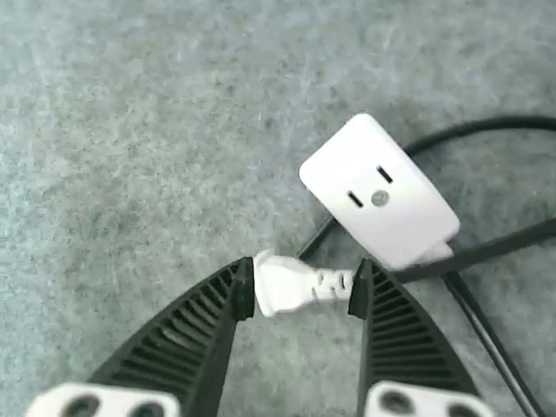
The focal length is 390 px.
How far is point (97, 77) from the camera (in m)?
0.20
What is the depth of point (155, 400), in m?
0.07
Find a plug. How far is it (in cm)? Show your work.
Pixel: (360, 174)
Edge pixels: (328, 140), (429, 249)
Size in pixels = √((429 − 328)² + (249 − 140)²) = 149 px
Physical size ≈ 4.8 cm
Depth = focal length × physical size / size in pixels = 390 × 4.8 / 149 = 12.6 cm
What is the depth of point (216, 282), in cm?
11.6
